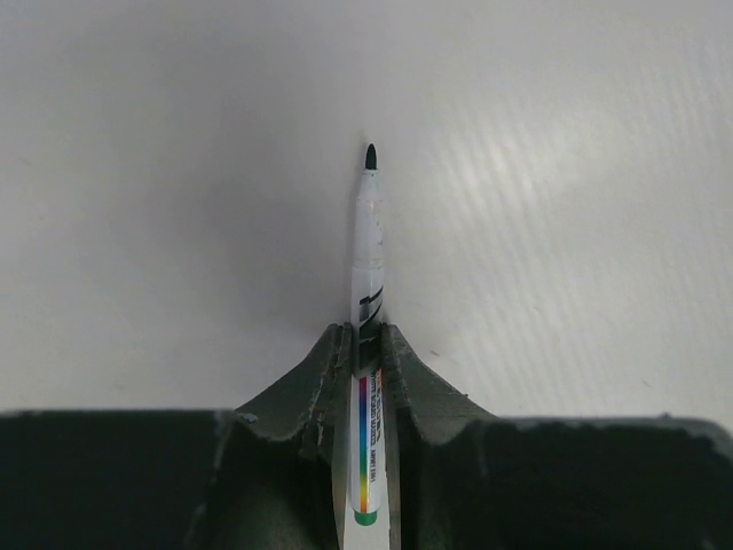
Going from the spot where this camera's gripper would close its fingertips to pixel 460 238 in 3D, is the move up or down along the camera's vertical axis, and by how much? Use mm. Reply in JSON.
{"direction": "up", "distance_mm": 31}

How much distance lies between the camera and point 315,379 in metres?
0.095

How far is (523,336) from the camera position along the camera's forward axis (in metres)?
0.150

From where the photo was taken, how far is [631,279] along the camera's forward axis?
143mm

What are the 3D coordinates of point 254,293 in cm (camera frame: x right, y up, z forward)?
(-3.7, -0.5, 14.7)

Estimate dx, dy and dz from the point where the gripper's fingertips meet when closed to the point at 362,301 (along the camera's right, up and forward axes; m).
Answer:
(-0.002, 0.011, -0.006)

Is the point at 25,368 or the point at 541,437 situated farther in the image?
the point at 25,368

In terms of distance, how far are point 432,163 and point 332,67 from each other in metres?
0.039

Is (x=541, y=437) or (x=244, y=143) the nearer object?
(x=541, y=437)

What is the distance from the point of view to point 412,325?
14.9 centimetres

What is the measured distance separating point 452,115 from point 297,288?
0.233 ft

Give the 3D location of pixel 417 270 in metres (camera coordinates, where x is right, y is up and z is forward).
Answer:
(0.016, 0.003, 0.143)

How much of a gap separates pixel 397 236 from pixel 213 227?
0.058 metres

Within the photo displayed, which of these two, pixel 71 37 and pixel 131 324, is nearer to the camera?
pixel 71 37

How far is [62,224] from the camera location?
141 mm

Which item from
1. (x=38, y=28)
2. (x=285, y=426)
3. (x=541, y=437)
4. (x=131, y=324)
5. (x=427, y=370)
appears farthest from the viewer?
(x=131, y=324)

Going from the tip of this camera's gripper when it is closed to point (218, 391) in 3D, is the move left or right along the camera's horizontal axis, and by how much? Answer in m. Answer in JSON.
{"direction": "left", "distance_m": 0.053}

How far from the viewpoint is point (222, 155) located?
13.4 cm

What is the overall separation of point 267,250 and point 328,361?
0.168ft

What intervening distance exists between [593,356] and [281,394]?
11.4 cm

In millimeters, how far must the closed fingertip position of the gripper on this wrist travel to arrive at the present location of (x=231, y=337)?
46

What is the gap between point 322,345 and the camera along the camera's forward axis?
120 millimetres

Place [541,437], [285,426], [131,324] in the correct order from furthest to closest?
[131,324] > [285,426] > [541,437]

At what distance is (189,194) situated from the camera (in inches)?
5.41

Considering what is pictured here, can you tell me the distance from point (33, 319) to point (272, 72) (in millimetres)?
115

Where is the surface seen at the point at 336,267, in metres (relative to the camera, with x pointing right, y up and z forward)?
(-0.010, 0.004, 0.143)

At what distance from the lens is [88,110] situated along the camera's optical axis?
0.428ft
